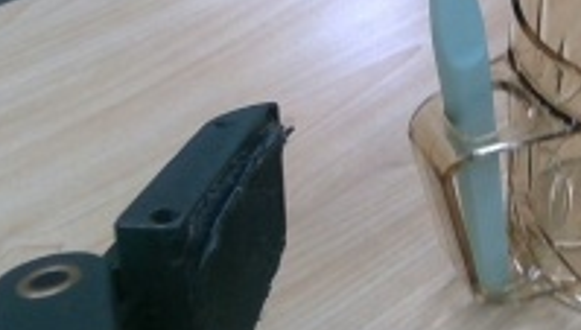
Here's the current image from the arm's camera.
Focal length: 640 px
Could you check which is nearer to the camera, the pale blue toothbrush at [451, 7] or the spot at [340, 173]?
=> the pale blue toothbrush at [451, 7]
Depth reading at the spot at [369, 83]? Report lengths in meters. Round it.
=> 0.29 m
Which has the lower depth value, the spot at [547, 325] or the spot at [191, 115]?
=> the spot at [547, 325]
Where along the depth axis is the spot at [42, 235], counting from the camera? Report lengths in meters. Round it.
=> 0.27 m
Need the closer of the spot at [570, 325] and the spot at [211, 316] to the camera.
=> the spot at [211, 316]
